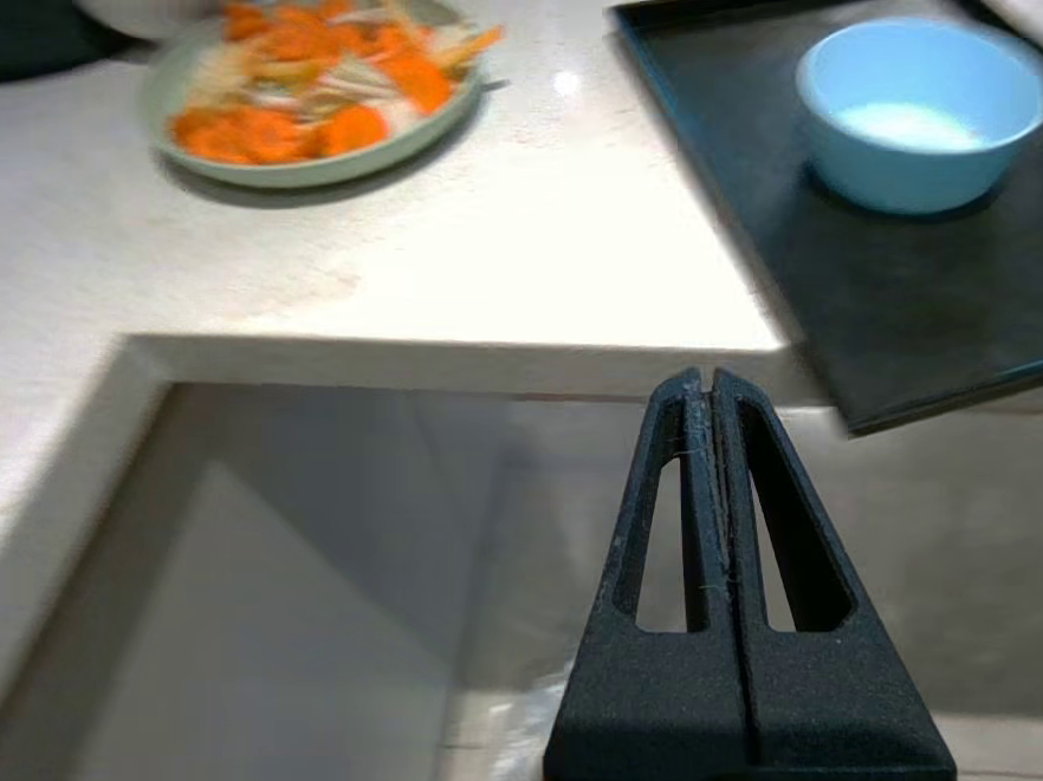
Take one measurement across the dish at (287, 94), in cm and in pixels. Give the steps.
True size ≈ 18.9 cm
Opposite edges: (142, 98), (476, 89)
Size in the image = √((476 − 142)² + (98 − 89)²) = 334 px
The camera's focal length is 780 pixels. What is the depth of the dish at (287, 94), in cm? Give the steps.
Depth = focal length × true size / size in the image = 780 × 18.9 / 334 = 44.1 cm
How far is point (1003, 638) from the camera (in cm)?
110.2
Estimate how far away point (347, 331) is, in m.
0.362
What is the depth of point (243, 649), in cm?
50.6
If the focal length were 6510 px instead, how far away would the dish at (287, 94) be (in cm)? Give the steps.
Depth = focal length × true size / size in the image = 6510 × 18.9 / 334 = 368.4 cm
